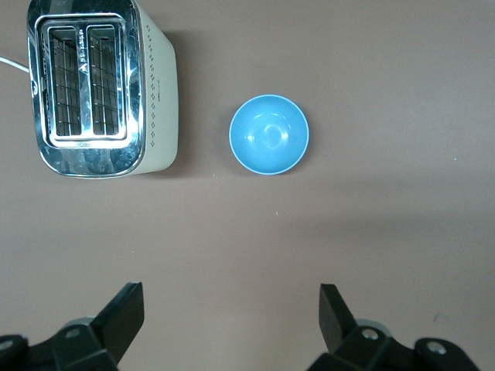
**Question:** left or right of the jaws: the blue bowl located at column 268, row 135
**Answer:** From what I can see, right.

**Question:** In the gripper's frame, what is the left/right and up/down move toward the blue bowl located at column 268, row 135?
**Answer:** Move the gripper 44 mm right and 125 mm up.

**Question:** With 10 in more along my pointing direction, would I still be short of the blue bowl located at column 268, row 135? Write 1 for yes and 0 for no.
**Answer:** 1

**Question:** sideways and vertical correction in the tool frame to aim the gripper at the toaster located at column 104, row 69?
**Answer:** To center the toaster located at column 104, row 69 on the tool axis, the gripper moves 197 mm left and 209 mm up.

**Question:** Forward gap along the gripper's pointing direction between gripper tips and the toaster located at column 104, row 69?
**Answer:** 277 mm forward.

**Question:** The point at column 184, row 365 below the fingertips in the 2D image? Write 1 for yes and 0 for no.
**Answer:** 1.

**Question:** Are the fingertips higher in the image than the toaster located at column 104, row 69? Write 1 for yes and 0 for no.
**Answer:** 0.

